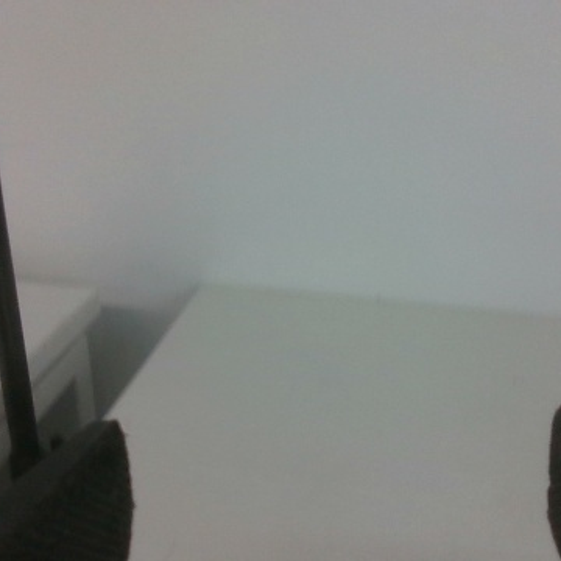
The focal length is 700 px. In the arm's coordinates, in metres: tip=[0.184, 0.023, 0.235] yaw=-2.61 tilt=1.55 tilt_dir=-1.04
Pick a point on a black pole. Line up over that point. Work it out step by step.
Black pole: at (3, 326)
Where the gripper would land: below the picture
Error right in the picture ≈ -0.201 m
Error up in the picture ≈ 0.313 m
Picture right, in the arm's axes = (cos(yaw), sin(yaw)) = (cos(-2.61), sin(-2.61)) = (-0.862, -0.507)
Picture up, in the arm's axes = (-sin(yaw), cos(yaw)) = (0.507, -0.862)
Move = error right × picture right + error up × picture up = -0.201 × (-0.862, -0.507) + 0.313 × (0.507, -0.862) = (0.332, -0.168) m
Goal = tip + move = (0.184, 0.023) + (0.332, -0.168) = (0.516, -0.145) m
Distance to move = √(0.332² + (-0.168)²) = 0.372 m
Lined up to begin with (within 0.02 m)? 0.372 ≥ 0.02, so no
